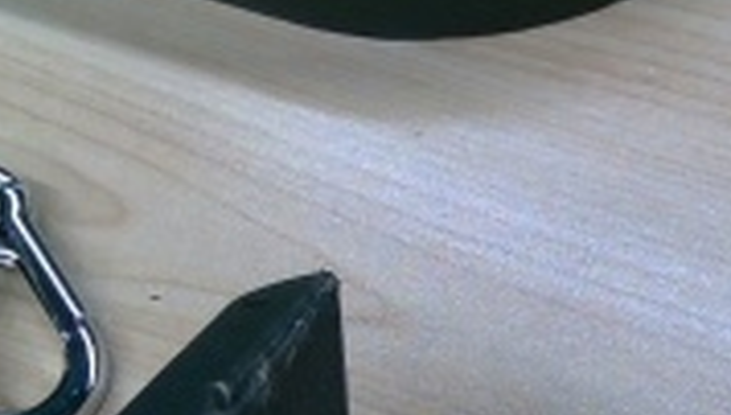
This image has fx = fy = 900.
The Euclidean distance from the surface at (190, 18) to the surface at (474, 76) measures 0.054 meters.
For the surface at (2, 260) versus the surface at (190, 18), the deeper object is the surface at (190, 18).
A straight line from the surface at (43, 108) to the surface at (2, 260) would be 0.033 meters long.
